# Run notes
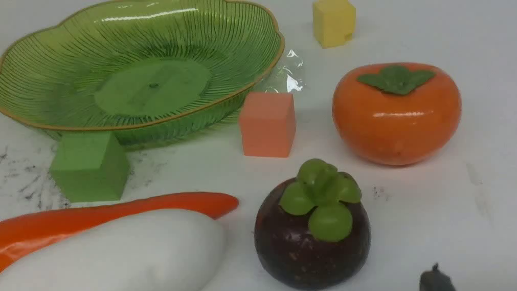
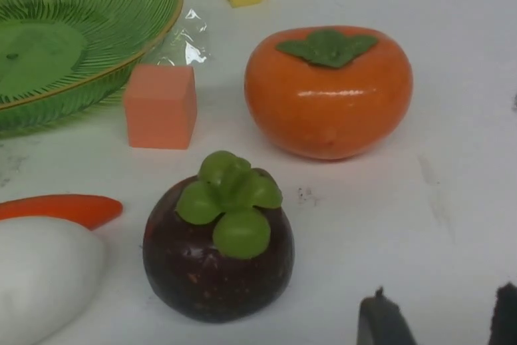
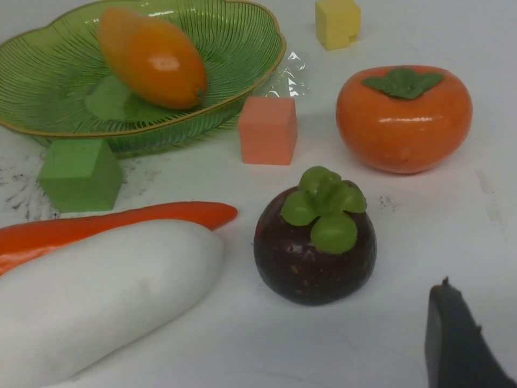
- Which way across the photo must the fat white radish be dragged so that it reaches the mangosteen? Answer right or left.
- right
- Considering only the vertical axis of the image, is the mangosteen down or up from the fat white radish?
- up
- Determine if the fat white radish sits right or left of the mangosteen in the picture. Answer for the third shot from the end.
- left
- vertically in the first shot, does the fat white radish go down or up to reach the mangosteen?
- up
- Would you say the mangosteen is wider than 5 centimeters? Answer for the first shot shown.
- yes
